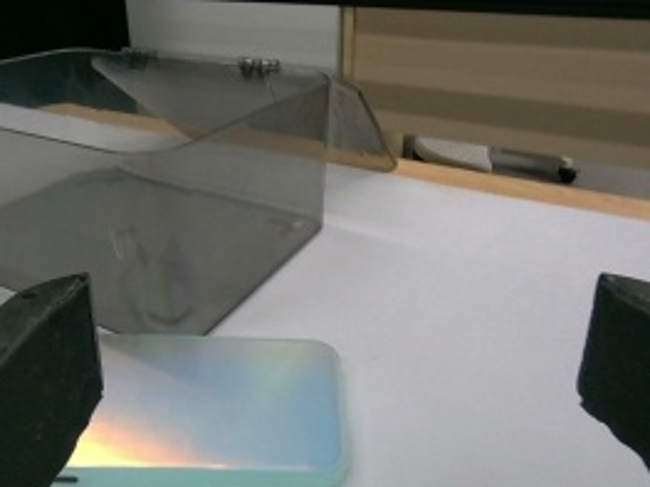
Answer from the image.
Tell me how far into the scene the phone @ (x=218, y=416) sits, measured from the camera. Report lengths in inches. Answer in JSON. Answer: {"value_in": 8.4}
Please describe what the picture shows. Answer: The picture shows a transparent grey plastic box with its lid open and a shiny, iridescent, rounded rectangular object on a white surface, with dark gripper fingers at the left and right edges.
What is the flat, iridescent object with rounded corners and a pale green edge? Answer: It appears to be a phone or phone case.
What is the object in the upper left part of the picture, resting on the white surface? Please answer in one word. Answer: Box
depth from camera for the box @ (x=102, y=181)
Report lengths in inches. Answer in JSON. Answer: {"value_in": 8.3}
